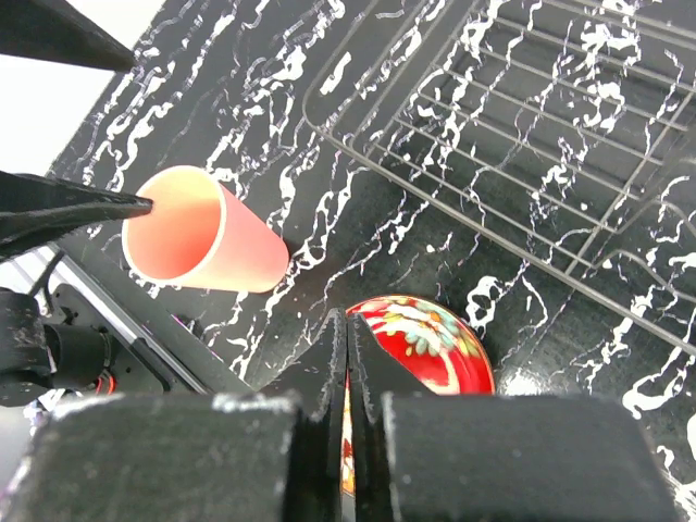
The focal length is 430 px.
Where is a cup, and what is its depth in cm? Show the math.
Pixel: (199, 239)
Edges: (138, 193), (251, 291)
Span in the image = √((251 - 138)² + (291 - 193)²) = 150 px
Physical span ≈ 12.0 cm
Depth = focal length × physical span / span in the image = 430 × 12.0 / 150 = 34.4 cm
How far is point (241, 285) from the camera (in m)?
0.358
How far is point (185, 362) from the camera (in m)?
0.425
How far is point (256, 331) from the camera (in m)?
0.403
